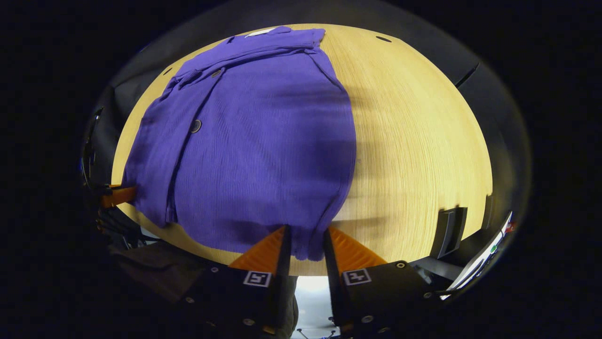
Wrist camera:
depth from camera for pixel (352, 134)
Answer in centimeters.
14.7 centimetres
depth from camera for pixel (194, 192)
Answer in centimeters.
14.7 centimetres
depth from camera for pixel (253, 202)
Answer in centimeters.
14.3 centimetres
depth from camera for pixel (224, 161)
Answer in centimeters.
15.1 centimetres
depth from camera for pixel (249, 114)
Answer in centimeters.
15.9 centimetres
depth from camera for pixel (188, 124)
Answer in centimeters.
15.7 centimetres
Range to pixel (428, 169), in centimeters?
13.2 centimetres
